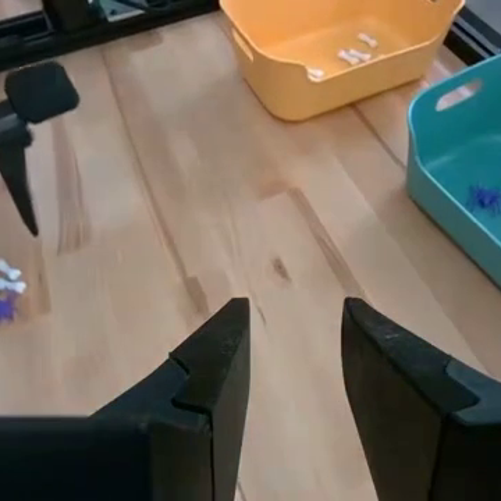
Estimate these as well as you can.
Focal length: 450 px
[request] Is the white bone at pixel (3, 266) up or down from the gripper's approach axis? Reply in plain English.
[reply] It's down.
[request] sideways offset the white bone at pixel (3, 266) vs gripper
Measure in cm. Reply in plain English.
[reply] Should be 21.8 cm to the left.
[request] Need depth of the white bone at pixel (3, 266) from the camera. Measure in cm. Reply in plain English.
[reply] Looks like 36.1 cm.
